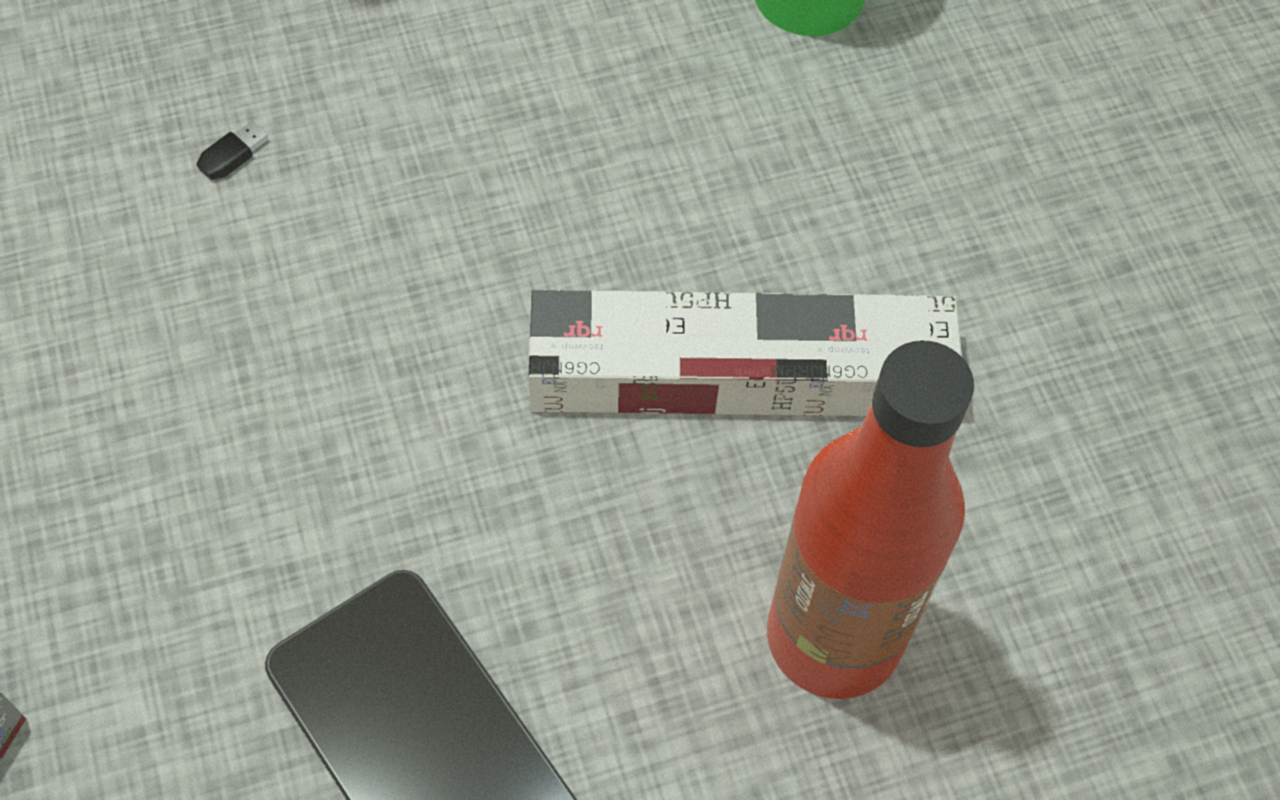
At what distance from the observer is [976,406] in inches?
31.69

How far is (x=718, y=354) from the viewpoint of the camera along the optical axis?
77.4 centimetres

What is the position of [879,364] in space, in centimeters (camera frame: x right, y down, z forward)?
(10.7, -1.6, 77.3)

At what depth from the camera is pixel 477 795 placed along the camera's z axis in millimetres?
706

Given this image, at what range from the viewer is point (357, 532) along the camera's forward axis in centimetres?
76.8

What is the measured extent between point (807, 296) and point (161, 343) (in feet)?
0.990

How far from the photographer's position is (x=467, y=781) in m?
0.709

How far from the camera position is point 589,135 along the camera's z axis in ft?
2.857

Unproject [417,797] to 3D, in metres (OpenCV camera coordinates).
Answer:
(-0.091, 0.162, 0.705)

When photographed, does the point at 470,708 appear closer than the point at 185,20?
Yes

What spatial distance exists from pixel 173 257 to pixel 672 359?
25.1 cm

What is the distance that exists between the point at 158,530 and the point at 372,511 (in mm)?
94

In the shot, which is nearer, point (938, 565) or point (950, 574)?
point (938, 565)

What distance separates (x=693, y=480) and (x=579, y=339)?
0.082 meters

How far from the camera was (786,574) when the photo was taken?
678mm

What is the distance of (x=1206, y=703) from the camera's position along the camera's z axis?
741 millimetres

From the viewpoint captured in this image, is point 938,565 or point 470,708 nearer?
point 938,565

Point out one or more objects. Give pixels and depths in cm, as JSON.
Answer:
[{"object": "bottle", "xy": [873, 529], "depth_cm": 60.0}]
